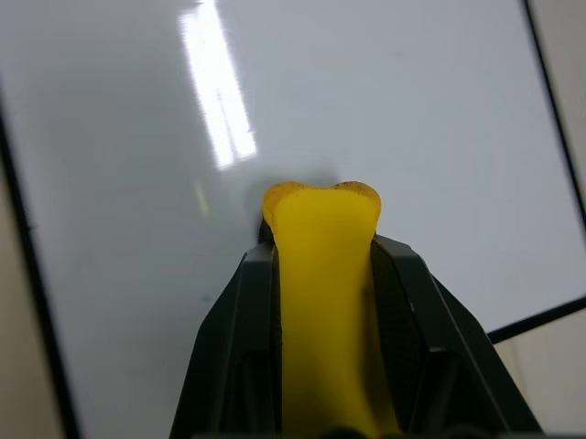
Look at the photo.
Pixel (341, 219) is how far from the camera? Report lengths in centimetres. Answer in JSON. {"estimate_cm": 9.5}
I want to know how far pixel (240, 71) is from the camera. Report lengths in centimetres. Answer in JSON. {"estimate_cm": 11.3}
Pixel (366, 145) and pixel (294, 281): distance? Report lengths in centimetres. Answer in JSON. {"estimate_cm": 5.7}
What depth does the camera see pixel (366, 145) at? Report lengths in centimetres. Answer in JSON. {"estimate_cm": 12.2}
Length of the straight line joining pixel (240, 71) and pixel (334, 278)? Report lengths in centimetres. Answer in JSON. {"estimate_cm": 7.0}
